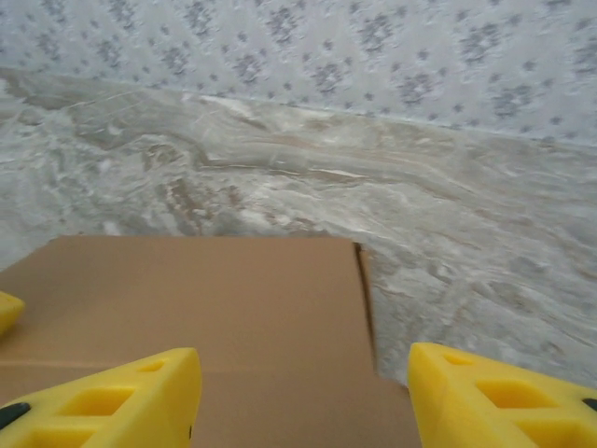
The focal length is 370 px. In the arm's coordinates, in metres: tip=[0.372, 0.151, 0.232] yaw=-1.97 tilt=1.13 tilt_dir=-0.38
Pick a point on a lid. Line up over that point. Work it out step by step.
Lid: at (205, 289)
Where the gripper would land: (316, 441)
Offset right in the image ≈ -0.078 m
Offset up in the image ≈ 0.102 m
Image right, in the arm's axes = (cos(yaw), sin(yaw)) = (cos(-1.97), sin(-1.97)) = (-0.389, -0.921)
Image up, in the arm's axes = (-sin(yaw), cos(yaw)) = (0.921, -0.389)
Move = offset right × image right + offset up × image up = -0.078 × (-0.389, -0.921) + 0.102 × (0.921, -0.389) = (0.124, 0.032) m
Target = tip + move = (0.372, 0.151) + (0.124, 0.032) = (0.496, 0.183) m
Length of the move = √(0.124² + 0.032²) = 0.128 m
Lined up before moving (within 0.02 m)? 0.128 ≥ 0.02, so no
